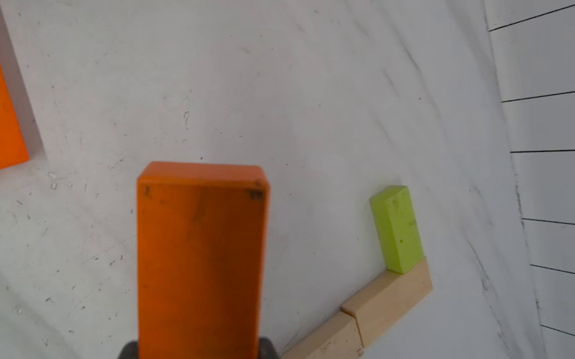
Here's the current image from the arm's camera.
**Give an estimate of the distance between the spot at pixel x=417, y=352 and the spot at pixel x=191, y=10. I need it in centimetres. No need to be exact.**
approximately 32 cm

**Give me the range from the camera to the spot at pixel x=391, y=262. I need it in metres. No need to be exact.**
approximately 0.31 m

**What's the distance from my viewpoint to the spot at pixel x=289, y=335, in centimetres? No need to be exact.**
approximately 25 cm

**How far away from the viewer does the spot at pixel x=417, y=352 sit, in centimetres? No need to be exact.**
approximately 34 cm

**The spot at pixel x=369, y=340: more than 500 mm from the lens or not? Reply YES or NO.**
NO

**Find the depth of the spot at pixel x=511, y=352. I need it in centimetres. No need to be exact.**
approximately 44 cm

